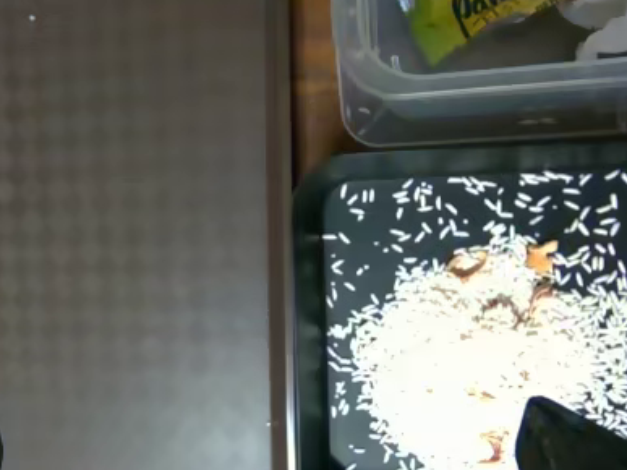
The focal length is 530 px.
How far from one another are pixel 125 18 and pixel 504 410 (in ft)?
0.894

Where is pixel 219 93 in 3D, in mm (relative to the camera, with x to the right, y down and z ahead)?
(-48, -72, 266)

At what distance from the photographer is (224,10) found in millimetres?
264

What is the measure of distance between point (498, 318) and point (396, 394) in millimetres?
60

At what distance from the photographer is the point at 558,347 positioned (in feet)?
0.829

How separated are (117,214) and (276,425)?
140mm

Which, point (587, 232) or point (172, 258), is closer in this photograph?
point (587, 232)

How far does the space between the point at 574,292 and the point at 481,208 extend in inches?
2.18

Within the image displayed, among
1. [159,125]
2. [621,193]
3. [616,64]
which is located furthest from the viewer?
[159,125]

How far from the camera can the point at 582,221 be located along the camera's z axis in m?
0.250

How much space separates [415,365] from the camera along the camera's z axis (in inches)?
10.26

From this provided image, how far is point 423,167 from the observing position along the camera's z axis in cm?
25.7

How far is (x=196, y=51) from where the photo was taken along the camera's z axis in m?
0.266

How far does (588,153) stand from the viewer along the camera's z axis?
247 mm

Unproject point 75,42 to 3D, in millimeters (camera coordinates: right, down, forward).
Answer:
(-129, -104, 273)

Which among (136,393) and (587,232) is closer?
(587,232)

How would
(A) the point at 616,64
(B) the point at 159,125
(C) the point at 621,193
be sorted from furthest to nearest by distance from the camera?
(B) the point at 159,125 > (C) the point at 621,193 > (A) the point at 616,64

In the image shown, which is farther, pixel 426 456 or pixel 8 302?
pixel 8 302

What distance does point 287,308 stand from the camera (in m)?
0.265

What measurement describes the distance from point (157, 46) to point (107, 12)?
3.5 cm

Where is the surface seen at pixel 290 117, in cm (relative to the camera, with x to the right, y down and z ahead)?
(-1.2, -5.8, 26.3)

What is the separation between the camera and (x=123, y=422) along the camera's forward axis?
28.0cm

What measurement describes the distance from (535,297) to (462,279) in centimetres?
3.3
